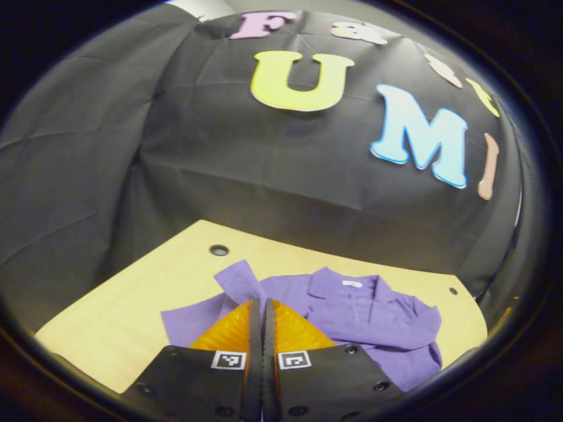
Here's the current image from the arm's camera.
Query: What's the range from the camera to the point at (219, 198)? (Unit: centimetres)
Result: ~66.0 centimetres
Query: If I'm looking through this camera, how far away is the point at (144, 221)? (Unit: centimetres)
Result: ~78.4 centimetres
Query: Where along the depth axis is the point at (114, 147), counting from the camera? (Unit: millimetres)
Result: ~540 millimetres
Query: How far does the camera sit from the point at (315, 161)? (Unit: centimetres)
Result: ~56.5 centimetres
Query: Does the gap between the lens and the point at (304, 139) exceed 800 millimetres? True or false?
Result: false
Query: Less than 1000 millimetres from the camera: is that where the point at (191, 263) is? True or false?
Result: true
